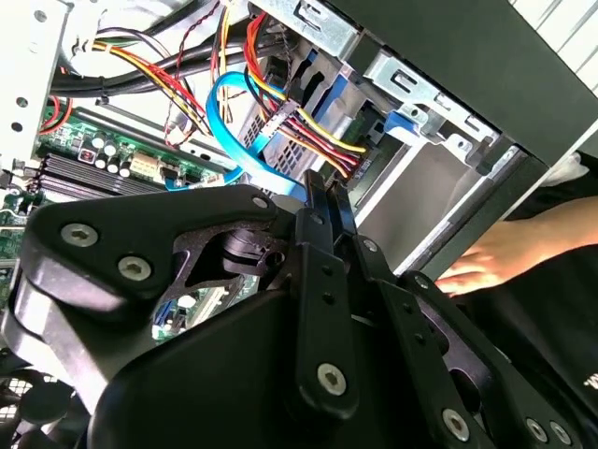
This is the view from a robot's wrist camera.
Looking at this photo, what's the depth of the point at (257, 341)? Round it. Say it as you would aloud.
seven centimetres
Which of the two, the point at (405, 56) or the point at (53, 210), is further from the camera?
the point at (405, 56)
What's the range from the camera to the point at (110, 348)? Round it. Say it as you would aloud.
seven centimetres
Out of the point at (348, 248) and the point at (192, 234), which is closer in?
the point at (192, 234)
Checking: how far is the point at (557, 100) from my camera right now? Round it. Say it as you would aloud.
seventeen centimetres
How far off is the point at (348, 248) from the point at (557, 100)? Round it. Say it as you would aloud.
thirteen centimetres
